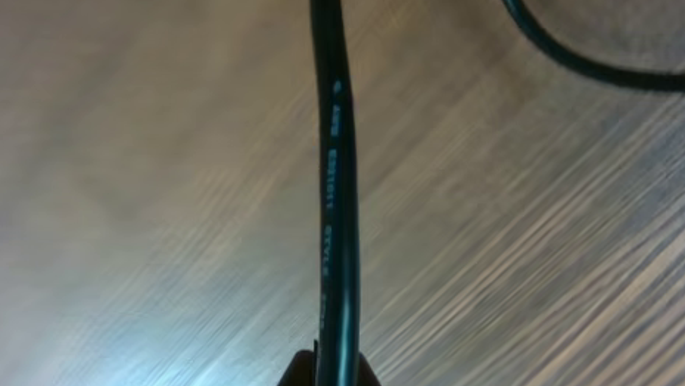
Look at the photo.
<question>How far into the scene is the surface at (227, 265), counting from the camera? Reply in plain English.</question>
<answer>That's 7.9 inches.</answer>
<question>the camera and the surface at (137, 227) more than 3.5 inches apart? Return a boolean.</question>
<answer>true</answer>
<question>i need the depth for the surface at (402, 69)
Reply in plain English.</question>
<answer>About 7.2 inches from the camera.</answer>
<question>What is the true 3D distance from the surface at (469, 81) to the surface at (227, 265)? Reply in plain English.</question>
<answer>About 4.8 inches apart.</answer>
